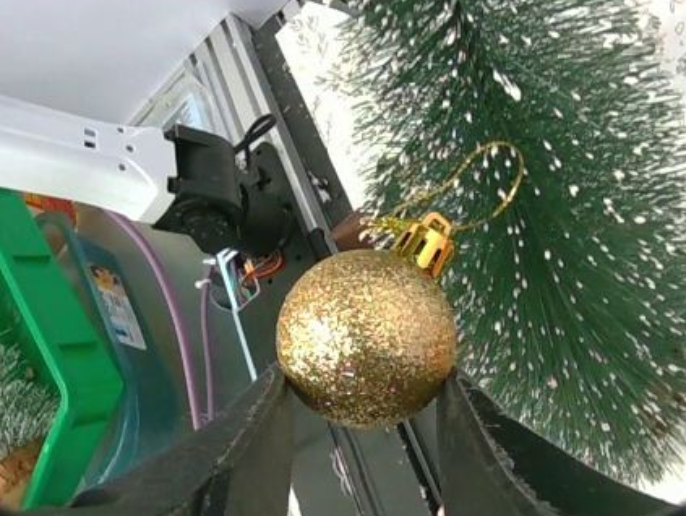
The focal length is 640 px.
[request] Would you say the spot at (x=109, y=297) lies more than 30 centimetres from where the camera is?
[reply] yes
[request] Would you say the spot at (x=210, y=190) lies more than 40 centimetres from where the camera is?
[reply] yes
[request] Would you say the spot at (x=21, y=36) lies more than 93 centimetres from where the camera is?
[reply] no
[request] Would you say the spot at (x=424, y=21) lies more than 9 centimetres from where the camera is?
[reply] yes
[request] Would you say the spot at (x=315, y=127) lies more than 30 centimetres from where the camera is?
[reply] yes
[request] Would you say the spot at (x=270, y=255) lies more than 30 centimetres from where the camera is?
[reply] yes
